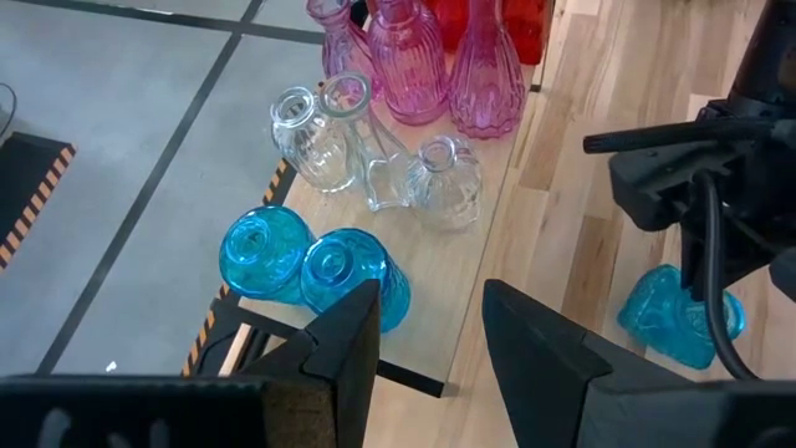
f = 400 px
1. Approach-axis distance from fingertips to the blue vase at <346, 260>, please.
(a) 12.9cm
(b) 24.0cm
(a) 12.9cm
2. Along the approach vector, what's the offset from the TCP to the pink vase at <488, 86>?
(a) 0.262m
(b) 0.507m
(a) 0.262m
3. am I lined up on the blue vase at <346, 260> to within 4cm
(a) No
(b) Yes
(a) No
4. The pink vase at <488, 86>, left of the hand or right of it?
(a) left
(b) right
(b) right
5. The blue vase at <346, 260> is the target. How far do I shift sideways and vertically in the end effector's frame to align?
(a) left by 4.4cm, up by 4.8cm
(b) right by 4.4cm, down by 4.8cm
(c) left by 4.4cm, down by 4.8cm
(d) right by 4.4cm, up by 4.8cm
(c) left by 4.4cm, down by 4.8cm
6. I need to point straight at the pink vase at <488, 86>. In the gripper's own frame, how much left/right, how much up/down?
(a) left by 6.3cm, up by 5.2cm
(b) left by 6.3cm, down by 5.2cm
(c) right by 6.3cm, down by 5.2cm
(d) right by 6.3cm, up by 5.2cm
(d) right by 6.3cm, up by 5.2cm
